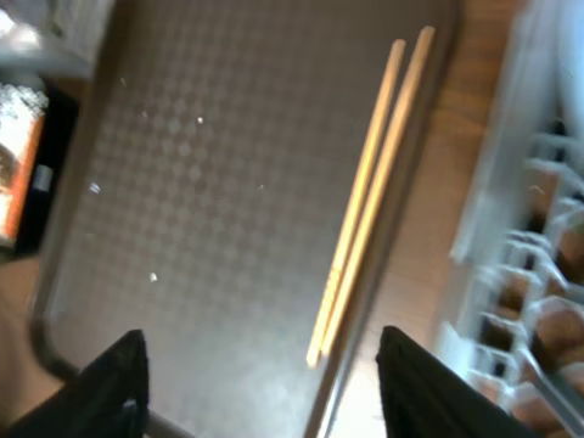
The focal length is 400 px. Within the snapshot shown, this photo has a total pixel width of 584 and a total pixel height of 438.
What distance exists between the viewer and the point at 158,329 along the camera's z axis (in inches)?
13.08

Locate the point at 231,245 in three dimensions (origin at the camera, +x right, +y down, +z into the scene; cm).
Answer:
(-4.9, 2.1, 31.7)

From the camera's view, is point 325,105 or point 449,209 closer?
point 449,209

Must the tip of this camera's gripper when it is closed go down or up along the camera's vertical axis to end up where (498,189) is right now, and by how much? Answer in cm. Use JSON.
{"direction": "up", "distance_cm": 5.2}

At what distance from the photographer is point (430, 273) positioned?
27.4 centimetres

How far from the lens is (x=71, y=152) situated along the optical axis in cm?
36.4

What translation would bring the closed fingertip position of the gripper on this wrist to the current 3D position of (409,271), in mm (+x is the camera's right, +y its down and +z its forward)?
(86, 2, 183)

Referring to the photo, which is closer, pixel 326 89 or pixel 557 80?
pixel 557 80

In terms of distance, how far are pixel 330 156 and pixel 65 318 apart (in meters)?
0.291

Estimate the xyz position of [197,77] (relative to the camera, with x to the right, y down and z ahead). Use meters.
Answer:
(-0.082, -0.123, 0.337)

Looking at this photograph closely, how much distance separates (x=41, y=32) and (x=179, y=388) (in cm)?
31.0

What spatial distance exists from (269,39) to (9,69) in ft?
0.993

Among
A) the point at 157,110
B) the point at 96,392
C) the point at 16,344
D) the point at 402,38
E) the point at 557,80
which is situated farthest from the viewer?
the point at 16,344

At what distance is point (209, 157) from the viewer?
0.328 meters

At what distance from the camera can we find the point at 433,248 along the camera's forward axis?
10.78 inches

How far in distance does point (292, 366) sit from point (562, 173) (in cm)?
21.8

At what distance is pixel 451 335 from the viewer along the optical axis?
21.3 centimetres

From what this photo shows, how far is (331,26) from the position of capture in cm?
30.4

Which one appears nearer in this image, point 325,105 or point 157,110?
point 325,105

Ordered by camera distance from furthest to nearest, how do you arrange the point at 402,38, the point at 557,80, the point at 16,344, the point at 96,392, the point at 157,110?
the point at 16,344, the point at 157,110, the point at 402,38, the point at 557,80, the point at 96,392

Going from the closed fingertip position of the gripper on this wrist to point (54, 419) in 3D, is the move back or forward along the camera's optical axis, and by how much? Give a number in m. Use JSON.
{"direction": "back", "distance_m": 0.040}

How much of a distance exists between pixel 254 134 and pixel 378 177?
0.105 metres

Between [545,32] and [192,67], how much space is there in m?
0.259

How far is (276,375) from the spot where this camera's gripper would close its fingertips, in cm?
22.0

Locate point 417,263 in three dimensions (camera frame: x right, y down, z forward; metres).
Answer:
(0.086, 0.030, 0.277)

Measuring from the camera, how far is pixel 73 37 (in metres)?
0.329

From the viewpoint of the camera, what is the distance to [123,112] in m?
0.359
